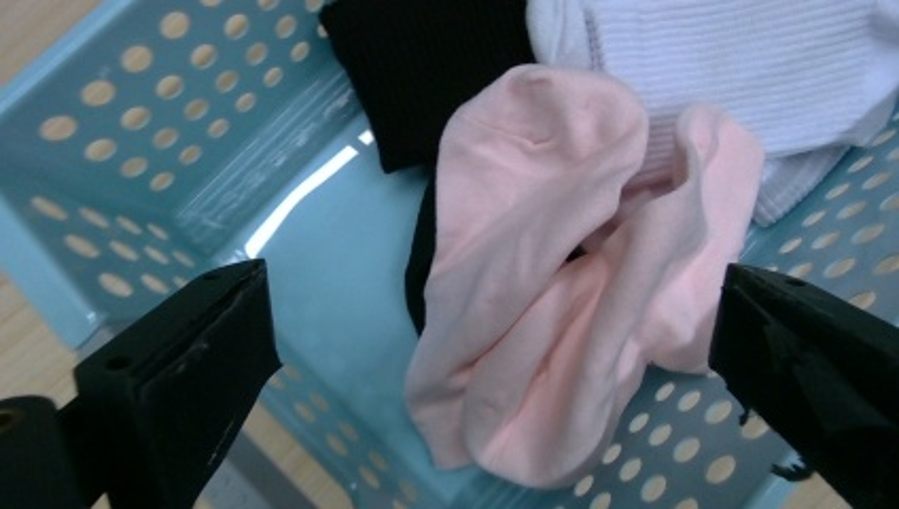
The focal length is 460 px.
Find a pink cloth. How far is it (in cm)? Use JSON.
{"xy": [548, 329], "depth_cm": 16.1}
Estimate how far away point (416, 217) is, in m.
0.198
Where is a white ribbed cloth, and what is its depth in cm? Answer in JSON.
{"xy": [791, 60], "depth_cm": 17.1}
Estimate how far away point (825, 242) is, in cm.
15.9
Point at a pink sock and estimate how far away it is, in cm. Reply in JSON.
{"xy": [543, 141], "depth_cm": 16.8}
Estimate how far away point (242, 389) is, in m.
0.079
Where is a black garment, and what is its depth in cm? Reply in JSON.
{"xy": [422, 49], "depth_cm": 17.5}
